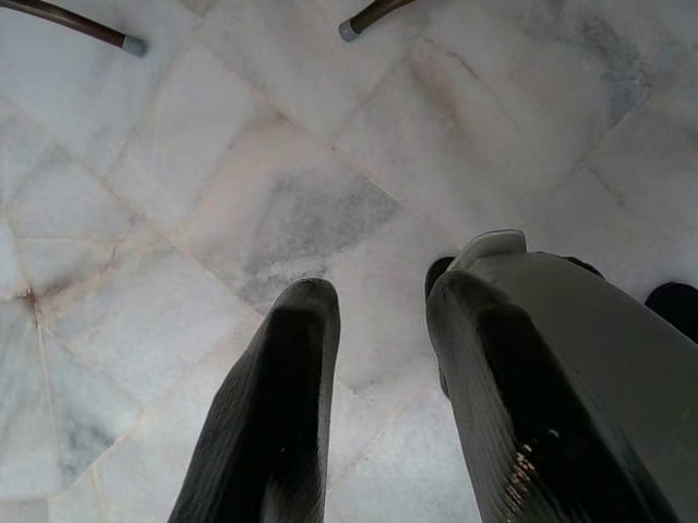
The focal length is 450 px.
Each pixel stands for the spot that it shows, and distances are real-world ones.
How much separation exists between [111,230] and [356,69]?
17.91 inches

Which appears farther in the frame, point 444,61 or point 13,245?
point 13,245

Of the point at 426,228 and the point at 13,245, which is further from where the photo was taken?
the point at 13,245

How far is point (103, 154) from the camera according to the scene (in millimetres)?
702

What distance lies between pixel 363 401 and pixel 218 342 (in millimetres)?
237

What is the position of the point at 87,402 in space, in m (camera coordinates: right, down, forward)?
(-0.427, 0.228, 0.711)

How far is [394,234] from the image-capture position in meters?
0.636

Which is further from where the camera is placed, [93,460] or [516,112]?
[93,460]

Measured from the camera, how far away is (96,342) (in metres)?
0.708

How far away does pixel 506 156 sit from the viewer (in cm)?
61.8

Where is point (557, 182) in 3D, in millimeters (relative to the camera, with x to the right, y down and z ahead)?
(283, -109, 609)

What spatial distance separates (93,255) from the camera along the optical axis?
708 mm

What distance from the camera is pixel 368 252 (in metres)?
0.641

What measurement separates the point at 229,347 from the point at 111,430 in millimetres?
244

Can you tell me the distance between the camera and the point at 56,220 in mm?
717

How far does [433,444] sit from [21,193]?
30.12 inches

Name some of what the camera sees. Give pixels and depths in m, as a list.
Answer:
- floor (219, 163): 0.672 m

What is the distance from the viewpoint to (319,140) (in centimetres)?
65.0
